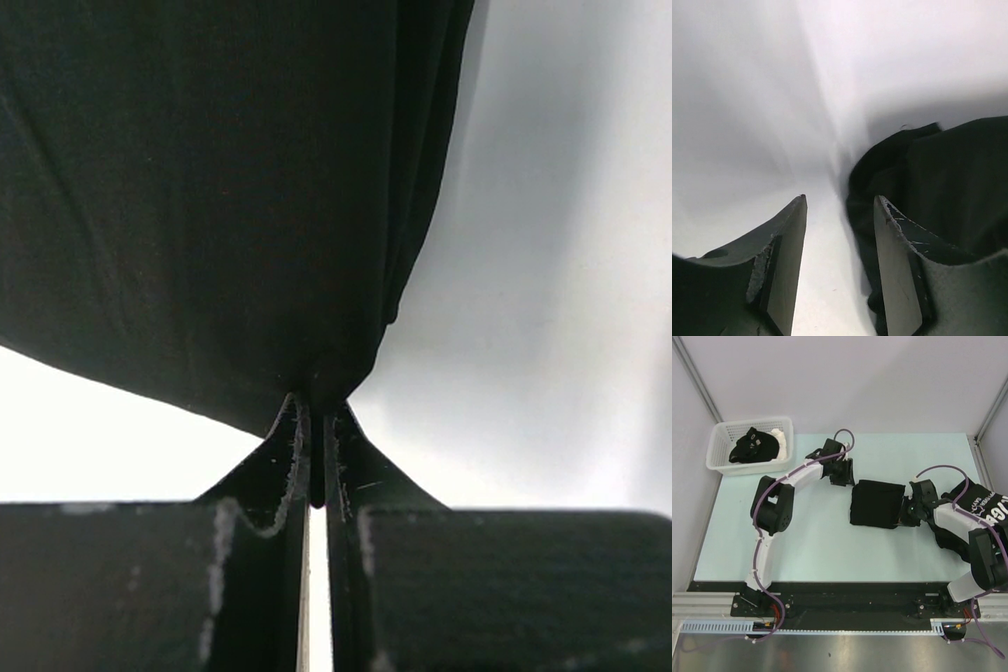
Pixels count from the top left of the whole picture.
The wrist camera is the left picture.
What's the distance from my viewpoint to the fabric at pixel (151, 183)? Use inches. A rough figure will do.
6 in or so.
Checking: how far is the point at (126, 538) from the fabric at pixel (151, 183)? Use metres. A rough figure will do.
Close to 0.14 m.
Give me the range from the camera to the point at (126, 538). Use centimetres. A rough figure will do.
Somewhere near 3 cm.
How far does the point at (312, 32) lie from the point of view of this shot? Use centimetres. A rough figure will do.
Somewhere near 12 cm.
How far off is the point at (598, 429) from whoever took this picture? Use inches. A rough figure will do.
Depth: 6 in.
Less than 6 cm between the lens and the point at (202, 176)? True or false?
False
